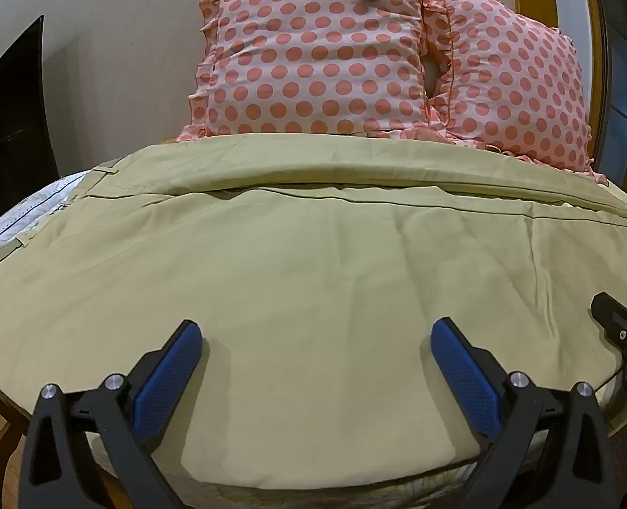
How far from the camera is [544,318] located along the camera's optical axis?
0.348 feet

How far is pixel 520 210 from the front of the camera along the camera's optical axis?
0.205 metres

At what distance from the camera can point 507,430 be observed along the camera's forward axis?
44 mm

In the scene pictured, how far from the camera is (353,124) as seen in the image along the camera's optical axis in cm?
41.8

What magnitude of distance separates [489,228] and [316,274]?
0.140m

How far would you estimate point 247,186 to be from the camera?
233mm

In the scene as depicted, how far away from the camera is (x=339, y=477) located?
0.064 metres

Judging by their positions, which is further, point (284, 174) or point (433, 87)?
point (433, 87)

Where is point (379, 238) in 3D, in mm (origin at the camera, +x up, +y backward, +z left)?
(10, -170, -42)

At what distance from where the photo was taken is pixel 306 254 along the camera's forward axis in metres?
0.160

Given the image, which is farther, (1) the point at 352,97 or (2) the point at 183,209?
(1) the point at 352,97

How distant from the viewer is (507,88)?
340 mm

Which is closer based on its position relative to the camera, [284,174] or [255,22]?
[284,174]

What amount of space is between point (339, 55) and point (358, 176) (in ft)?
1.005

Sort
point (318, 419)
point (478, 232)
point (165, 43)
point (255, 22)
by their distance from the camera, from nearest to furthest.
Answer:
point (318, 419) < point (478, 232) < point (255, 22) < point (165, 43)

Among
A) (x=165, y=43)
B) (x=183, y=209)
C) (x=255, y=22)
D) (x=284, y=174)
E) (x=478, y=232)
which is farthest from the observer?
(x=165, y=43)

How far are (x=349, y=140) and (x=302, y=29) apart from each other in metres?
0.242

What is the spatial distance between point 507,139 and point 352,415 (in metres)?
0.531

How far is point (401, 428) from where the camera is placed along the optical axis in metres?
0.077

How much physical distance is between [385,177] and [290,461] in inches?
8.85

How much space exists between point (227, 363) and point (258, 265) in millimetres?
63

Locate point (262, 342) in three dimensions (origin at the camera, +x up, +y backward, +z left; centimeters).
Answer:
(-3.7, -10.9, 2.1)

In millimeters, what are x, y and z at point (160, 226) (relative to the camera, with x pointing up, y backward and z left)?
(21, -185, 116)
